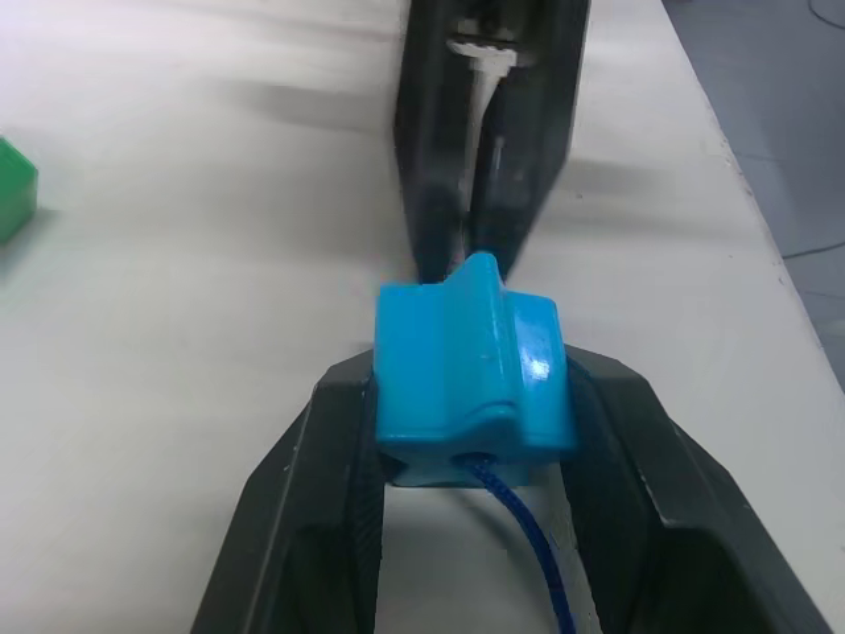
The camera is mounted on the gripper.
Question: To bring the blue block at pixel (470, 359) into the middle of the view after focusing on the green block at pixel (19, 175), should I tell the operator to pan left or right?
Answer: Right.

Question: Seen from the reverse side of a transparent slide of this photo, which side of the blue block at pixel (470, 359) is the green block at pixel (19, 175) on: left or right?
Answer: Right.

